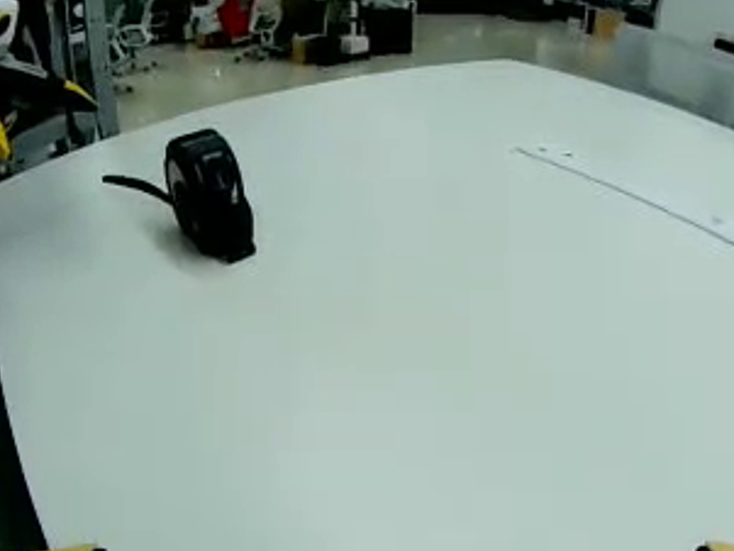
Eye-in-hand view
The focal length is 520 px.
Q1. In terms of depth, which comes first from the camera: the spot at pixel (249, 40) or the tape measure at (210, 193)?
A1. The tape measure at (210, 193)

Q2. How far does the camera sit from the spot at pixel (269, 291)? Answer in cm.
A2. ~35.6 cm

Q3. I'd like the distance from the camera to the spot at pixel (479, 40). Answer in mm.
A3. ~5017 mm

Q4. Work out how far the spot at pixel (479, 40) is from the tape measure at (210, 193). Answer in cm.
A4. ~541.6 cm

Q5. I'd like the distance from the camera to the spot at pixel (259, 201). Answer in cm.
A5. ~47.7 cm

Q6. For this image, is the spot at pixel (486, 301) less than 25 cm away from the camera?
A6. No

